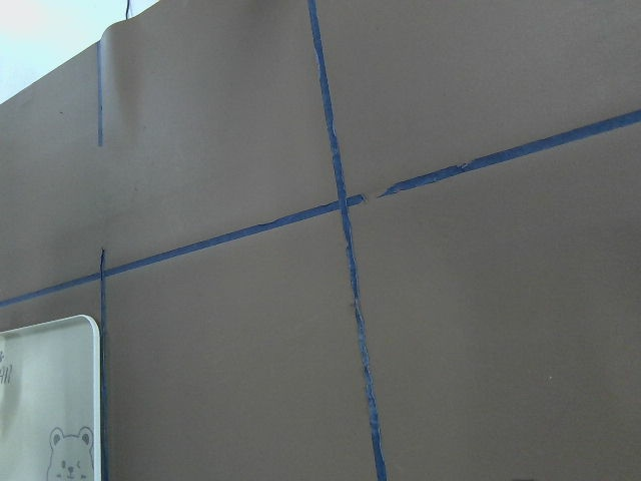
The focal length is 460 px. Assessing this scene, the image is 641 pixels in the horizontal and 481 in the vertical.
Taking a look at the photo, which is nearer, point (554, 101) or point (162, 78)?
point (554, 101)

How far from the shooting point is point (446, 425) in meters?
0.415

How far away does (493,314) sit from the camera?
16.13 inches

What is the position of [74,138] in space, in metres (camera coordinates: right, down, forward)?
(-0.409, -0.166, 0.766)

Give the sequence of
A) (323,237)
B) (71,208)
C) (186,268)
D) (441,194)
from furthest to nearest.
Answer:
1. (71,208)
2. (186,268)
3. (323,237)
4. (441,194)

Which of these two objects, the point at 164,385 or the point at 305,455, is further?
the point at 164,385

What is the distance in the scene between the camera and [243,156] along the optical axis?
58.0 centimetres

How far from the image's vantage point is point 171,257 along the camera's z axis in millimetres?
616

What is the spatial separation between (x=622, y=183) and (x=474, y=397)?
0.217m

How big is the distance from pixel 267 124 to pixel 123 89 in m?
0.301

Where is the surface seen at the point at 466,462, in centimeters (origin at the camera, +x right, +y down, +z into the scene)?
(12.6, 19.4, 40.2)

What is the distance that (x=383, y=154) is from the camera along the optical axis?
48.6 cm

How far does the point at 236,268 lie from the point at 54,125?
1.621 feet

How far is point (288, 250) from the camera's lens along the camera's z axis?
52.6cm

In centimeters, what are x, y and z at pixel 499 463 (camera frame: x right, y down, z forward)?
(14.9, 18.9, 38.9)

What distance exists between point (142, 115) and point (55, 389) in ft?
1.405

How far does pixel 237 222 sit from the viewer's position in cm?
56.8

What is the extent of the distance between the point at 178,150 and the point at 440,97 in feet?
1.188

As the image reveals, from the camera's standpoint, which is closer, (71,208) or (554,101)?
(554,101)

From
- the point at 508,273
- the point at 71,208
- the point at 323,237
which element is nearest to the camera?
the point at 508,273

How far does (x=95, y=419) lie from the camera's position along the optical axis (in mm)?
634

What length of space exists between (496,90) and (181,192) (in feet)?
1.337

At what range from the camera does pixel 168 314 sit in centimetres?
60.2
